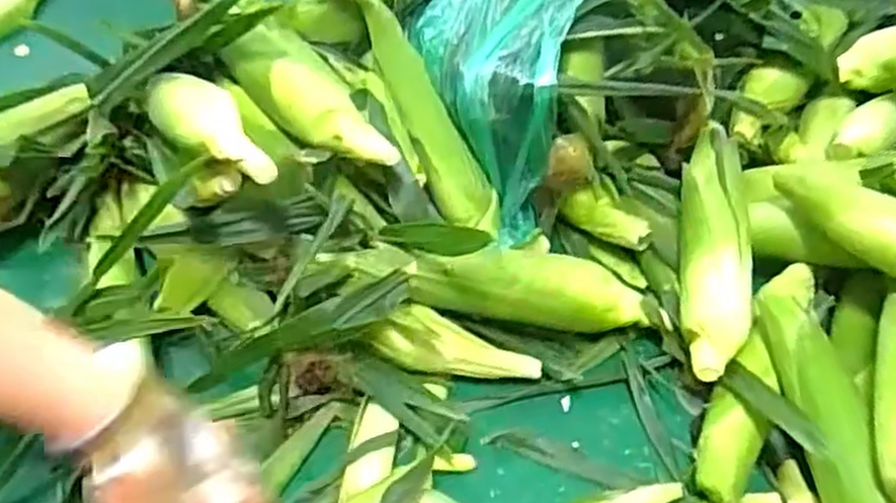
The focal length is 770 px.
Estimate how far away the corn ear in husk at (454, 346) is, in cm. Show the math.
Edge pixels: (394, 310), (538, 379)
Real size ≈ 12.7 cm
Size in pixels = sqrt((538 - 394)^2 + (379 - 310)^2) = 160 px
Depth = focal length * real size / size in pixels = 770 * 12.7 / 160 = 61.1 cm
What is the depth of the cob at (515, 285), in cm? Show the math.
Edge pixels: (413, 273), (652, 314)
Real size ≈ 19.6 cm
Size in pixels = sqrt((652 - 413)^2 + (314 - 273)^2) = 242 px
Depth = focal length * real size / size in pixels = 770 * 19.6 / 242 = 62.4 cm
